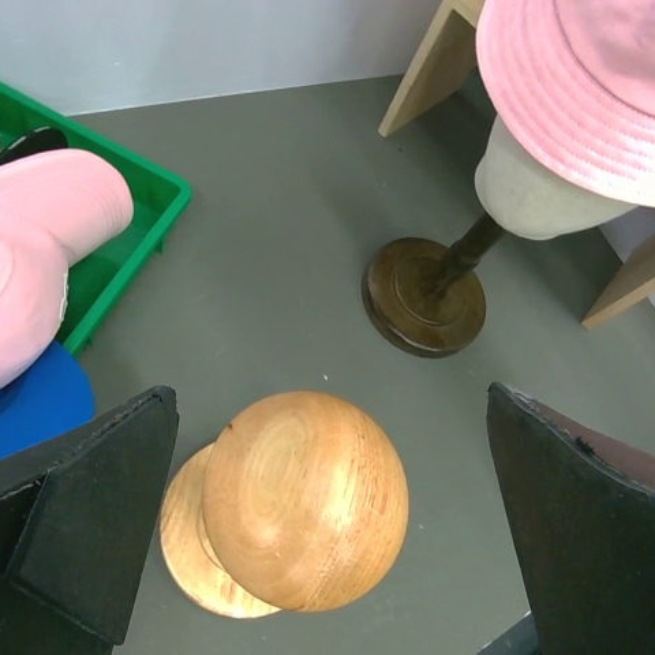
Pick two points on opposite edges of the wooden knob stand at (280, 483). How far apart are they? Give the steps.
True size ~ 11.5 cm
Opposite edges: (272, 396), (293, 609)
Size in the image = sqrt((293 - 272)**2 + (609 - 396)**2) = 214 px
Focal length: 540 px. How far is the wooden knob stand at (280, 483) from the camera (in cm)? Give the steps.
Depth = focal length * true size / size in the image = 540 * 11.5 / 214 = 29.0 cm
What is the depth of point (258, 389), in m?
0.546
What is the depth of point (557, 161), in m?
0.319
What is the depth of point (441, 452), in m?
0.575
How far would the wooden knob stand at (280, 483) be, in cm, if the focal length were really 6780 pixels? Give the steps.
Depth = focal length * true size / size in the image = 6780 * 11.5 / 214 = 364.3 cm
